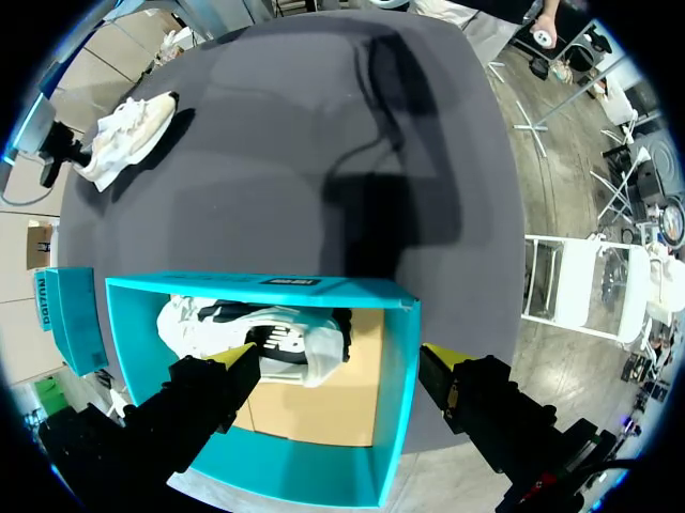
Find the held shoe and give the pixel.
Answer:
(132, 130)

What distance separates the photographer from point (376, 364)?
0.950 ft

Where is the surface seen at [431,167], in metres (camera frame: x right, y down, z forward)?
(0.130, -0.135, 0.285)

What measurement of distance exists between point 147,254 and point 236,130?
0.288 m

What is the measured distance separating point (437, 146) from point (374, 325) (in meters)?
0.274

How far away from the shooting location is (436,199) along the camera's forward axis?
0.286m

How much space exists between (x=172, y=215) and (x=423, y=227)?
0.410 m

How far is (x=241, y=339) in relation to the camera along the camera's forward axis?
0.197m

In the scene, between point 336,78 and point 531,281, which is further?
point 531,281

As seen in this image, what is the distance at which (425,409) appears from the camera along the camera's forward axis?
0.941ft

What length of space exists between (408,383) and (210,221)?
338mm

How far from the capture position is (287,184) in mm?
298

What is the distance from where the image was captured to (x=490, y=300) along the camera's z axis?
28.2 centimetres

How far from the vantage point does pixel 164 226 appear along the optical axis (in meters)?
0.315

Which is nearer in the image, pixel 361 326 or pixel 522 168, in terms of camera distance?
pixel 361 326

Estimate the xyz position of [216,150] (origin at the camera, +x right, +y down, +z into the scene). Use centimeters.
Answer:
(-20.9, -18.8, 30.6)

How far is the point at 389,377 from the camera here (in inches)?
8.82
